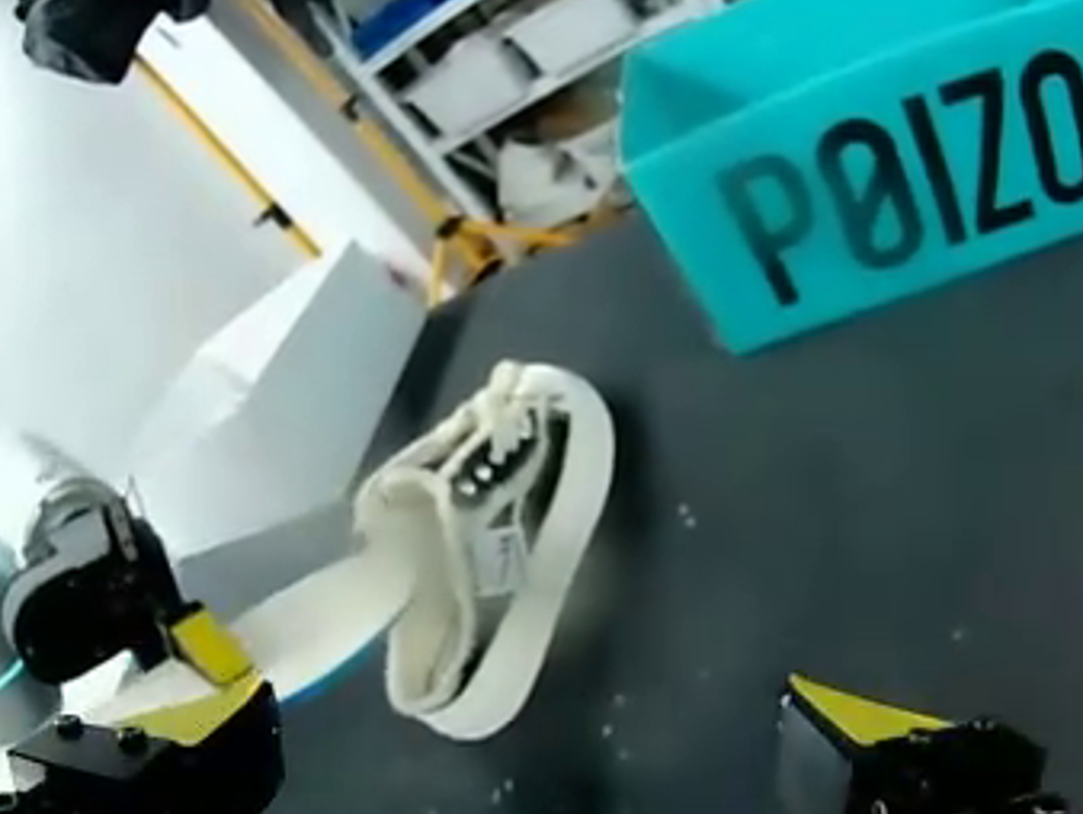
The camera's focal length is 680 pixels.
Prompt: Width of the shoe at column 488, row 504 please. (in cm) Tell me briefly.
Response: I'd estimate 13.7 centimetres.

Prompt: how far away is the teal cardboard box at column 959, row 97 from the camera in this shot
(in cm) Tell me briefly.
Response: It's 27.5 centimetres away.

